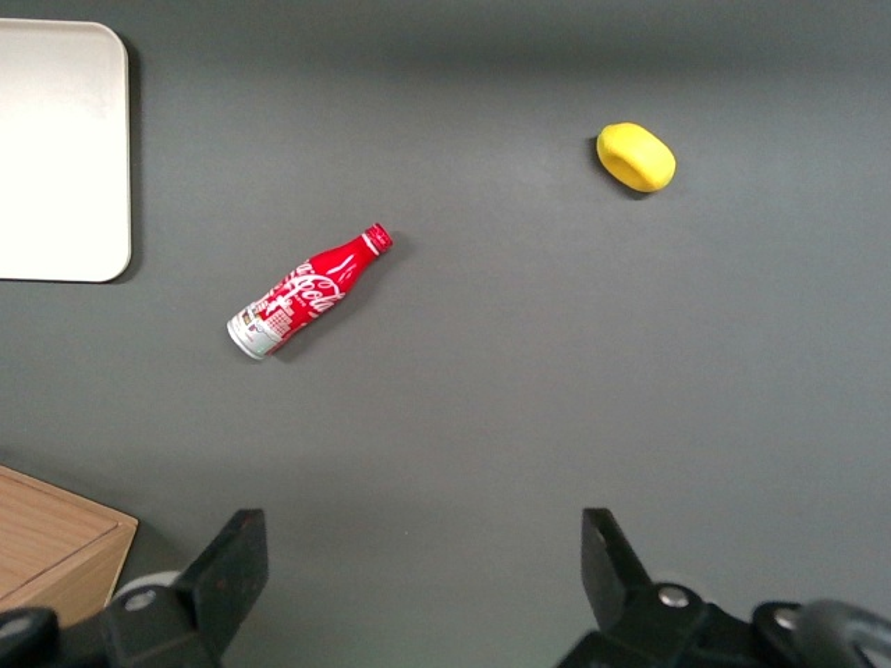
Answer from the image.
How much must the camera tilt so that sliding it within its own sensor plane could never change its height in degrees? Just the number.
4
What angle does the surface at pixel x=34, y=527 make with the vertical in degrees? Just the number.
9
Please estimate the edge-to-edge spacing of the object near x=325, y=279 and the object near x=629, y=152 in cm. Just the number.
22.8
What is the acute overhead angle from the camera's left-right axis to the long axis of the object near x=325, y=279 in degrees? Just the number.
37
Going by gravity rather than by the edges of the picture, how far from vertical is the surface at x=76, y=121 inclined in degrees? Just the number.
90
